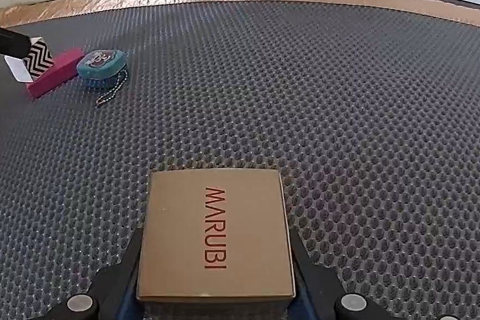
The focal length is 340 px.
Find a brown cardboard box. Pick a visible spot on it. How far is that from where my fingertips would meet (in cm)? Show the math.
Where the fingertips would meet: at (220, 243), depth ≈ 12.9 cm
Brown cardboard box: at (215, 252), depth ≈ 8.8 cm
Ahead = object depth - fingertip depth = 8.8 - 12.9 = -4.1 cm
Right of the fingertips ≈ -0.2 cm
Down from the fingertips ≈ -0.9 cm
Distance = √(ahead² + right² + down²) = √((-4.1)² + (-0.2)² + (-0.9)²) = 4.2 cm
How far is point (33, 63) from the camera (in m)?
0.259
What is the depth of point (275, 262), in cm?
8.5
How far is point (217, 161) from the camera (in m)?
0.178
